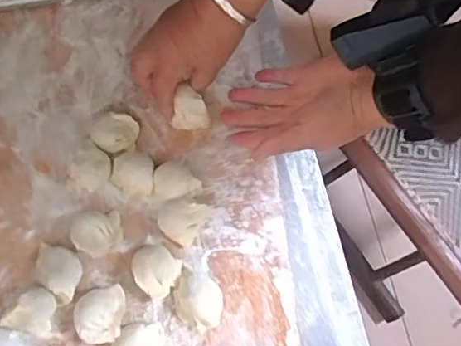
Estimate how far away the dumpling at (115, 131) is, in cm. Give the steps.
Edges: (89, 134), (139, 134)
Real size ≈ 4.9 cm
Size in the image = 139 - 89 = 50 px
Focal length ≈ 510 px
Depth = focal length · real size / size in the image = 510 · 4.9 / 50 = 50.0 cm
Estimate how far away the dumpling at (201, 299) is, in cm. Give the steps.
Edges: (201, 270), (201, 331)
Real size ≈ 5.6 cm
Size in the image = 331 - 270 = 61 px
Depth = focal length · real size / size in the image = 510 · 5.6 / 61 = 46.8 cm
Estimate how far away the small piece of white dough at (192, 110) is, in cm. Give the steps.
Edges: (188, 84), (188, 131)
Real size ≈ 4.6 cm
Size in the image = 131 - 84 = 47 px
Depth = focal length · real size / size in the image = 510 · 4.6 / 47 = 49.9 cm
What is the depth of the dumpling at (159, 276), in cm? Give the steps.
Edges: (157, 243), (157, 301)
Real size ≈ 5.3 cm
Size in the image = 301 - 243 = 58 px
Depth = focal length · real size / size in the image = 510 · 5.3 / 58 = 46.6 cm
